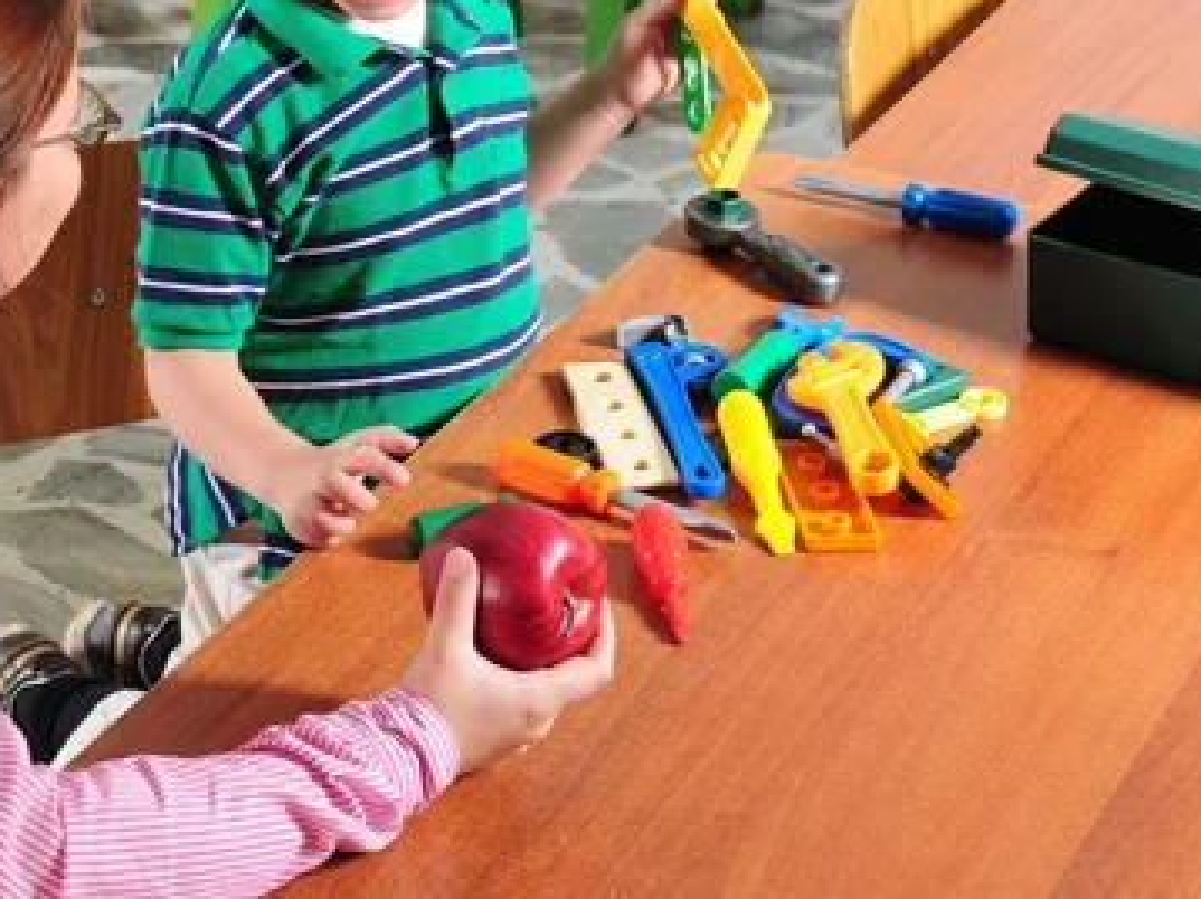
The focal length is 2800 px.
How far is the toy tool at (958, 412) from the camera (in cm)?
170.9
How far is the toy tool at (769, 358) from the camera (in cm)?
175.8
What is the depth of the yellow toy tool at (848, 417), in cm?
168.2
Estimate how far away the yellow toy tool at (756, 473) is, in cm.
165.1
